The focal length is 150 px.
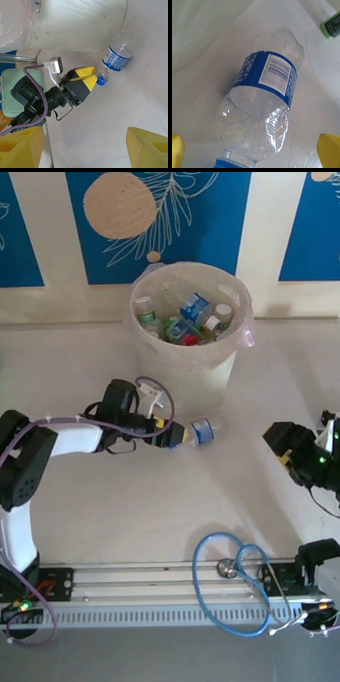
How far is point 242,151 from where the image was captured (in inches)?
4.09

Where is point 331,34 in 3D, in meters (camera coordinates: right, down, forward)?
(0.187, -0.121, 0.384)

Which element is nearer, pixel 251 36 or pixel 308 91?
pixel 251 36

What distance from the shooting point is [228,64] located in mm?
169

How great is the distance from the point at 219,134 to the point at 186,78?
0.06 m

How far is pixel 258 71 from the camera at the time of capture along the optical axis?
0.12 metres

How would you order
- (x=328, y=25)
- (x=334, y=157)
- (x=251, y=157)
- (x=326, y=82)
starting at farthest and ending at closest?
(x=328, y=25)
(x=326, y=82)
(x=251, y=157)
(x=334, y=157)

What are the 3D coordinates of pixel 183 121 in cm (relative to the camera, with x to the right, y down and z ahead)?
(-5.9, 3.1, 12.1)

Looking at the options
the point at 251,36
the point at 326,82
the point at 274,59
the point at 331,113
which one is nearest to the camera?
the point at 274,59

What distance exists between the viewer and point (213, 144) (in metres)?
0.13

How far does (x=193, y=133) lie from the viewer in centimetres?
12.3

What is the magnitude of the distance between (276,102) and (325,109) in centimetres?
18.9

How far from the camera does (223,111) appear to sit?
0.375 ft

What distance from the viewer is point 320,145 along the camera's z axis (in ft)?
0.30

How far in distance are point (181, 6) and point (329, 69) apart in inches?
13.49

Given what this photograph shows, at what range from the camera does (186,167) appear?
11.1cm

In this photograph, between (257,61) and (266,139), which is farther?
(257,61)

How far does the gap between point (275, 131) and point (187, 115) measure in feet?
0.24

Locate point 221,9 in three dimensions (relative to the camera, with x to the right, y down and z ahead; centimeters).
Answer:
(-1.7, -3.6, 7.2)

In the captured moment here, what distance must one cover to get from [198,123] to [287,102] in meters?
0.08

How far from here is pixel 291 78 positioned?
0.445ft

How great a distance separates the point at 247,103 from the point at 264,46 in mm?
62

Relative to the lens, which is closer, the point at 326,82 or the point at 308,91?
the point at 308,91
